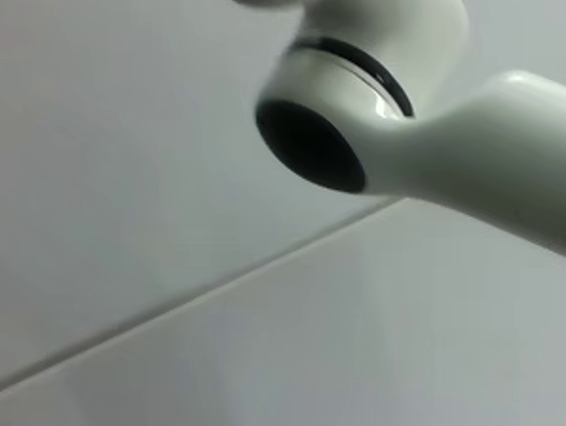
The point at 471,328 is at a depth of 25.6 inches.
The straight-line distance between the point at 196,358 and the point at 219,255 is 2.2 inches.
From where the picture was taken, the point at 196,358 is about 23.4 inches away.
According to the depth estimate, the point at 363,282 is 24.4 inches from the camera.
